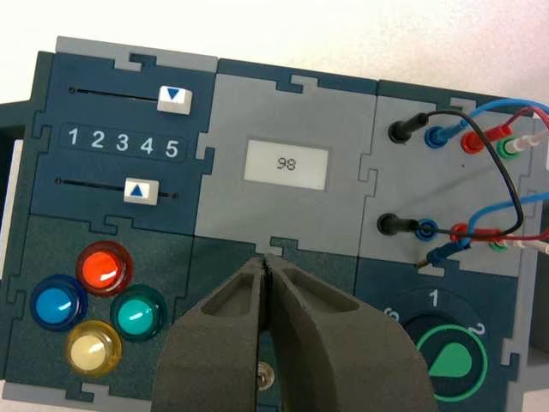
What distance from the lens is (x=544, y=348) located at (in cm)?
25.3

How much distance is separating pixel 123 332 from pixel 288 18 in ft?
0.90

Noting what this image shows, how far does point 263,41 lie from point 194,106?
0.13m

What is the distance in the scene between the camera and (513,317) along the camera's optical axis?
0.24 metres

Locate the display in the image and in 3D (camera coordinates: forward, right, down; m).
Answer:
[286,164], at (0.227, 0.007, -0.025)

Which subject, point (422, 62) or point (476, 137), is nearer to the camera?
point (476, 137)

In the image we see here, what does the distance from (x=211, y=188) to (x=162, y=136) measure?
0.140 ft

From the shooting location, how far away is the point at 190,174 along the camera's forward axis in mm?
220

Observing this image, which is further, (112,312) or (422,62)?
(422,62)

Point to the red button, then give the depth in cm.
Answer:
[105, 267], 20.4 cm

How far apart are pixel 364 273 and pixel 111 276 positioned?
149 millimetres

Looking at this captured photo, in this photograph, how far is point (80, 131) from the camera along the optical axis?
21.2cm

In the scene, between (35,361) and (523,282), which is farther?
(523,282)

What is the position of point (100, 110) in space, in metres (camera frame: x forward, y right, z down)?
(0.214, -0.104, -0.058)

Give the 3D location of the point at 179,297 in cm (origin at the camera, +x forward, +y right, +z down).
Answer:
(21.6, -5.7, 5.4)

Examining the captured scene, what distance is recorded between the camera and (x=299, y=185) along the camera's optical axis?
0.23 metres

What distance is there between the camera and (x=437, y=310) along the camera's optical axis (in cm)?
23.3

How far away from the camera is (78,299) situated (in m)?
0.20

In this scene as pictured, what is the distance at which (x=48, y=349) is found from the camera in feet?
0.68
